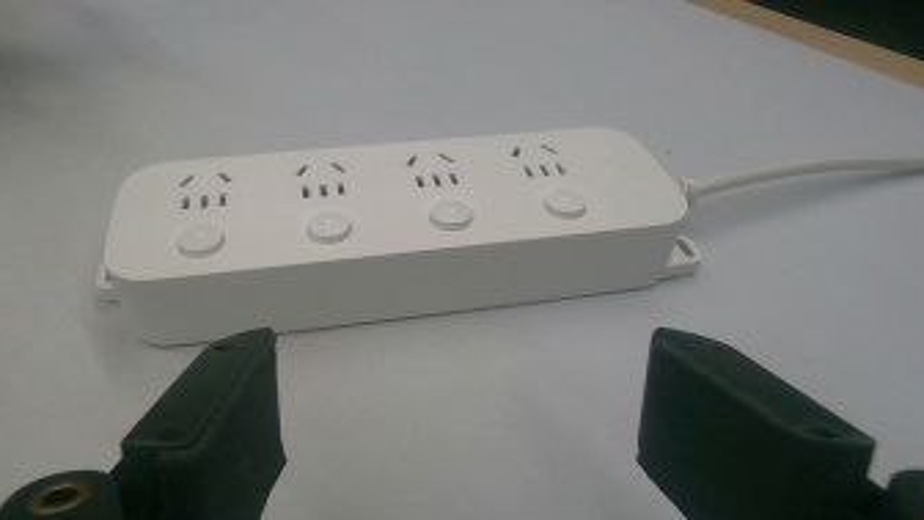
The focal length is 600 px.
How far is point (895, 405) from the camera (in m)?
0.193
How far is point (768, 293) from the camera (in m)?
0.227
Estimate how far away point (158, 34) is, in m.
0.374
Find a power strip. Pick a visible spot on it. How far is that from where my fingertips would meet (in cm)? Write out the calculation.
Where the fingertips would meet: at (441, 375), depth ≈ 11.2 cm
Power strip: at (328, 237), depth ≈ 19.4 cm
Ahead = object depth − fingertip depth = 19.4 − 11.2 = 8.2 cm
Right of the fingertips ≈ -3.0 cm
Down from the fingertips ≈ -3.9 cm
Straight-line distance = √(ahead² + right² + down²) = √(8.2² + (-3.0)² + (-3.9)²) = 9.6 cm
